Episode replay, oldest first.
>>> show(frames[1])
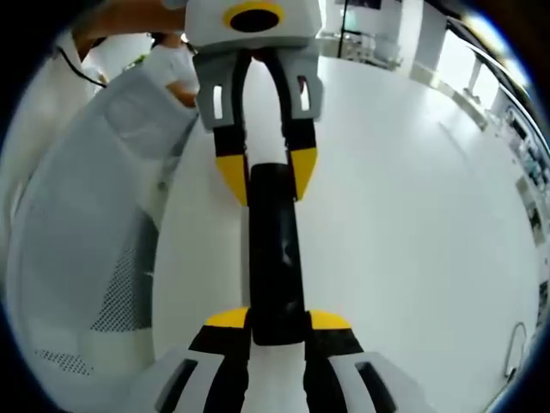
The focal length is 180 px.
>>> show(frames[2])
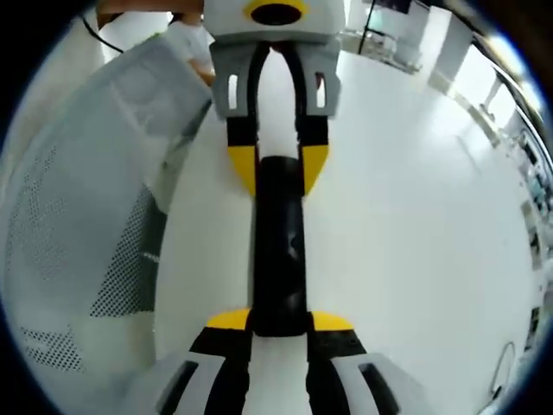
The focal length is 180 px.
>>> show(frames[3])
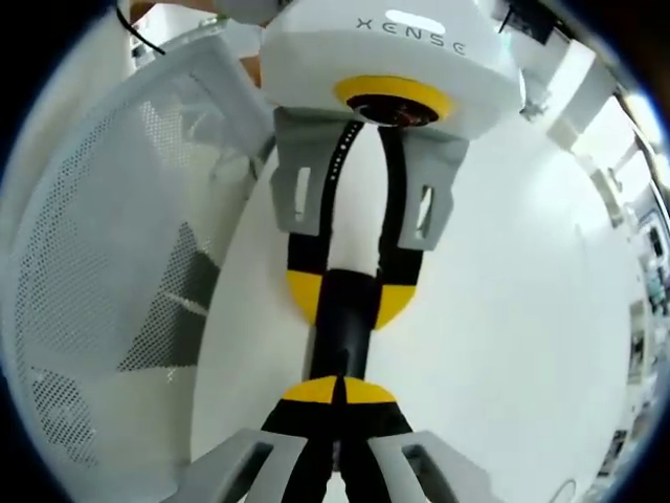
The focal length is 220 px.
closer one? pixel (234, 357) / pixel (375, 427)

pixel (375, 427)

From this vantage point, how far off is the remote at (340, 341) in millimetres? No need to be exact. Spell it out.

one hundred forty-five millimetres

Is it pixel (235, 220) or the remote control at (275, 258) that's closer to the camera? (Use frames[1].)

the remote control at (275, 258)

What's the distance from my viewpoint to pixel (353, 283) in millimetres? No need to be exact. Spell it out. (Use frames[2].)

one hundred thirty-four millimetres

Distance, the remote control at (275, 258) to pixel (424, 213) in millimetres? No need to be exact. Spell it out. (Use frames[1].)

one hundred ninety-one millimetres

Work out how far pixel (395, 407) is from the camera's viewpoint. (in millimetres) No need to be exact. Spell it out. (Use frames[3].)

seventy-two millimetres

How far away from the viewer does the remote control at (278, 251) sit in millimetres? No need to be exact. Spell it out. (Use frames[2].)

one hundred thirty-one millimetres

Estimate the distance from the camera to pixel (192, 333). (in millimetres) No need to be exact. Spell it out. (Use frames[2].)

one hundred thirteen millimetres

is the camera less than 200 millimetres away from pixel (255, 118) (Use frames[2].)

yes

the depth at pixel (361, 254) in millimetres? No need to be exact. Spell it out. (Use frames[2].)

one hundred forty-three millimetres

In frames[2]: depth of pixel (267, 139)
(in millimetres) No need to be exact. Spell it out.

one hundred ninety millimetres

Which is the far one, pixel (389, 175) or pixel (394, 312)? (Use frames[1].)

pixel (389, 175)

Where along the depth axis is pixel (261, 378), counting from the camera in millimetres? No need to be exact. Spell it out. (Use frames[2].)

one hundred two millimetres

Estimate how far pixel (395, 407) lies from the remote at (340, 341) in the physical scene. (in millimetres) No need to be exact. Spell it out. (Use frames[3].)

seventy-six millimetres

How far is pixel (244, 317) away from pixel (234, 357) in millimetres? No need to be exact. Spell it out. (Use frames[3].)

thirty-three millimetres

